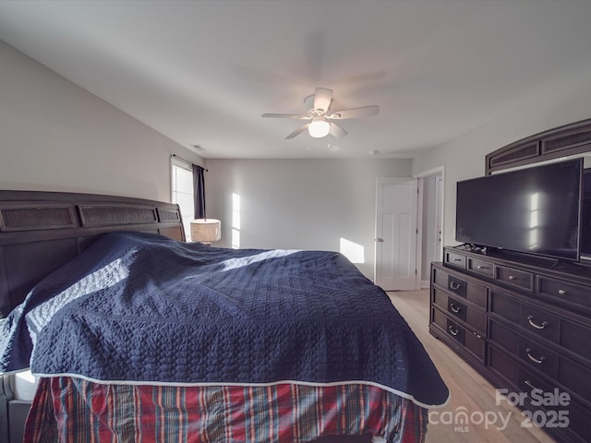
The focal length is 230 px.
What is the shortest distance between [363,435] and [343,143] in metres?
3.18

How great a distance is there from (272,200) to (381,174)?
214cm

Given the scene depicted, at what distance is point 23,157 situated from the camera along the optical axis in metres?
1.52

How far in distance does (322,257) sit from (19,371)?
81.6 inches

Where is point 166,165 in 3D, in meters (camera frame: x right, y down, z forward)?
(-1.80, -0.78, 3.16)

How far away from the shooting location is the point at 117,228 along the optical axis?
202cm

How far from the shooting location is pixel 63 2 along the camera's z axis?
114 cm

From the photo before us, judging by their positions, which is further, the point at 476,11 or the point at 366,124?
the point at 366,124

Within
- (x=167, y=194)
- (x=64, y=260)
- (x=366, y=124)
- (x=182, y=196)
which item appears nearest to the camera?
(x=64, y=260)

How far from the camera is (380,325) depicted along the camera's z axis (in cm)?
109

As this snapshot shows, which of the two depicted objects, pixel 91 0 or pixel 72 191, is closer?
pixel 91 0

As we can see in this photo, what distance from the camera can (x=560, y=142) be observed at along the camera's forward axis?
1.79 meters

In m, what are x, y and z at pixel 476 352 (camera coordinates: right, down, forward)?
(1.60, 1.15, 2.00)

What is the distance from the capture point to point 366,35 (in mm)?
1332

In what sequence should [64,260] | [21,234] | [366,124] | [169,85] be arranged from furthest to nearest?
[366,124], [169,85], [64,260], [21,234]

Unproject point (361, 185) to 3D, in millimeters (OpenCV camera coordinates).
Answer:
(1265, -681, 4340)

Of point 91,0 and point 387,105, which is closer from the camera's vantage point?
point 91,0

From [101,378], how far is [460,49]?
2.68 meters

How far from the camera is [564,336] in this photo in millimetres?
1372

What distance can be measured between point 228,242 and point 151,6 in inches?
145

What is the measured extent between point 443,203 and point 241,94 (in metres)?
3.05

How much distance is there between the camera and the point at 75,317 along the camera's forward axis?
1.10 m

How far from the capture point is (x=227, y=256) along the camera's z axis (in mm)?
2426
